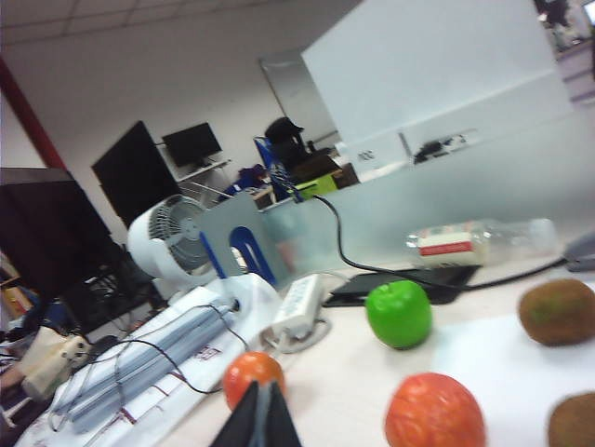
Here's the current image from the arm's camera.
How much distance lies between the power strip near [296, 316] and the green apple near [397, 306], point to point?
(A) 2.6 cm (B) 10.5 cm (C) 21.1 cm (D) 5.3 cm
C
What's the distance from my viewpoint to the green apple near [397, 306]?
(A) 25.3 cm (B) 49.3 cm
B
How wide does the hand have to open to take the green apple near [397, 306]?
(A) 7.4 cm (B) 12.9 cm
A
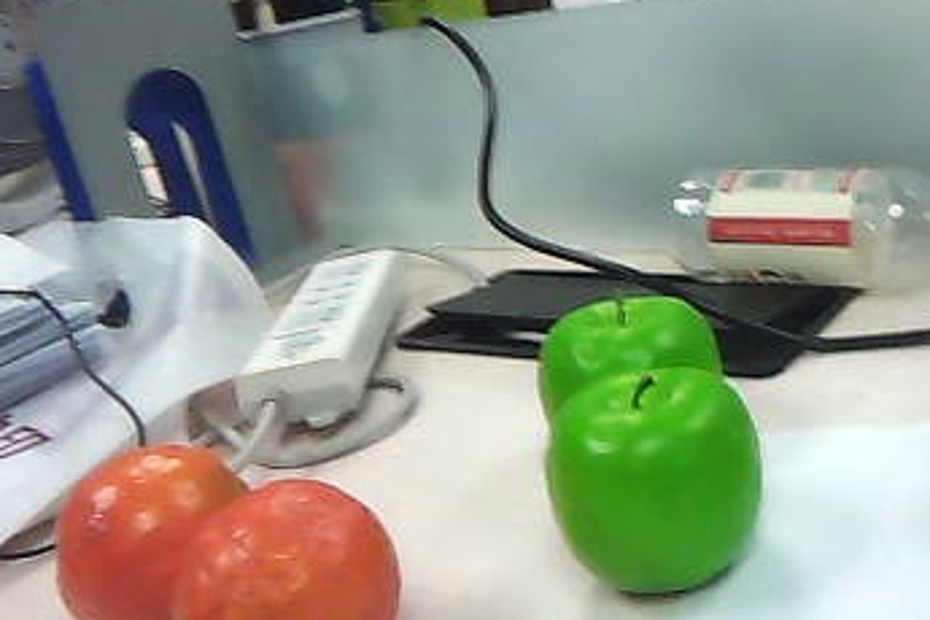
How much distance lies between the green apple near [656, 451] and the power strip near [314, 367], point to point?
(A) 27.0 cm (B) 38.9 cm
A
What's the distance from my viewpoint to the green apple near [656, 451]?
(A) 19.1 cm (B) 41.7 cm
B
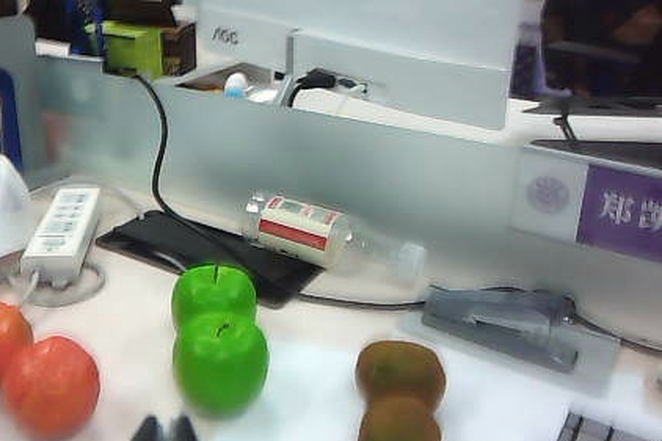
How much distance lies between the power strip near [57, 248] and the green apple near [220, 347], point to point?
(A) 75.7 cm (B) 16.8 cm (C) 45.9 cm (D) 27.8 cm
D
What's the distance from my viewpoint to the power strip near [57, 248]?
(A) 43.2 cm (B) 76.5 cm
B
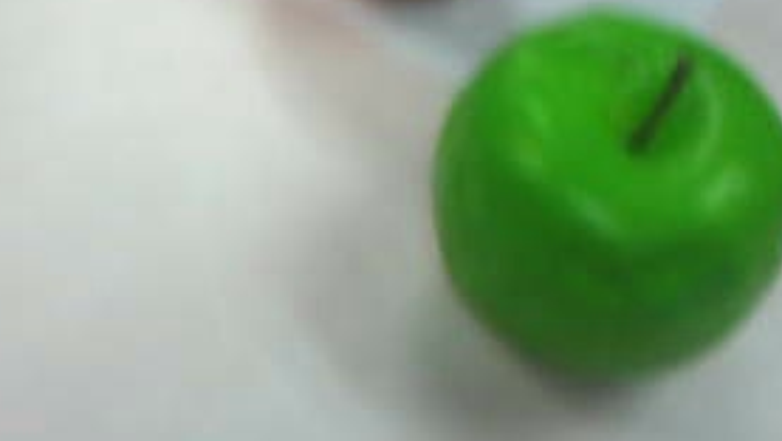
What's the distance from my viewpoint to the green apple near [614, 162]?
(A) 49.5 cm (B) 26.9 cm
B
